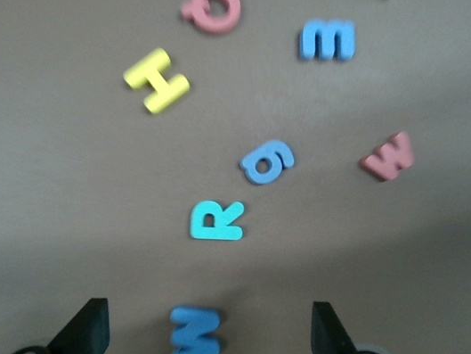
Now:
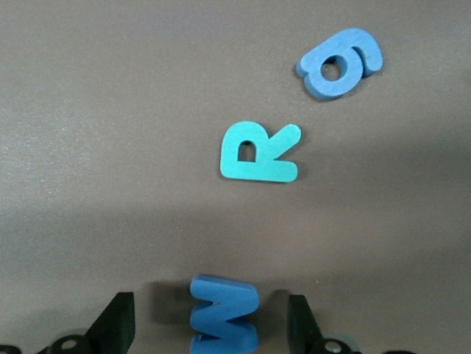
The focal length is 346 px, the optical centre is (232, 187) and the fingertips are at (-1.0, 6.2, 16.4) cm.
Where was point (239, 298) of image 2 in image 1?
[205, 320]
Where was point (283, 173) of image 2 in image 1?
[233, 234]
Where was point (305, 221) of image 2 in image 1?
[249, 265]
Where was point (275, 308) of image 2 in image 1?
[230, 326]
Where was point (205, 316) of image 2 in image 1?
[181, 335]
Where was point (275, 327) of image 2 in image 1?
[230, 340]
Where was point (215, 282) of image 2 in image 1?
[188, 310]
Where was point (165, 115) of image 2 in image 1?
[151, 196]
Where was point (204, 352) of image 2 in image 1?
out of view
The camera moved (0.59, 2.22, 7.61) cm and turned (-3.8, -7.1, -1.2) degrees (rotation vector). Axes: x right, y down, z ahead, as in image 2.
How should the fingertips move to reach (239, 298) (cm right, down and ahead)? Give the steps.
Match in image 1: (205, 320)
Lens distortion: small
Without the rotation = (205, 320) rotated by (3.8, 7.1, 1.2) degrees = (246, 294)
Parallax in x = 246 − 239 = 7 px, too small to triangulate
Depth ≈ 15.2 cm
Right of the camera = (x − centre x) × depth / focal length = (239 − 232) × 15.2 / 346 = 0.3 cm
Down from the camera = (y − centre y) × depth / focal length = (298 − 187) × 15.2 / 346 = 4.9 cm
Offset = (right, down, depth) − fingertips = (0.3, 4.9, 15.2) − (-1.0, 6.2, 16.4) = (1.3, -1.3, -1.2) cm
If I closed now, would that point be between the fingertips? maybe
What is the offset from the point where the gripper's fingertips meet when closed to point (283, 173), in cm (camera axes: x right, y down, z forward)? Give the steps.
Match in image 1: (233, 234)
Lens distortion: small
Without the rotation = (233, 234) rotated by (3.8, 7.1, 1.2) degrees = (275, 212)
Parallax in y = 212 − 173 = 39 px
Pixels from centre = 212 − 187 = 25 px
Depth = (focal length × move down − pixels from centre × move ahead) / parallax = (346 × 2.22 − 25 × 7.61) / 39 = (768.12 − 190.25) / 39 = 577.87 / 39 = 14.8 cm
Right of the camera = (x − centre x) × depth / focal length = (283 − 232) × 14.8 / 346 = 2.2 cm
Down from the camera = (y − centre y) × depth / focal length = (173 − 187) × 14.8 / 346 = -0.6 cm
Offset = (right, down, depth) − fingertips = (2.2, -0.6, 14.8) − (-1.0, 6.2, 16.4) = (3.2, -6.8, -1.6) cm
If I closed now, would that point be between the fingertips? no
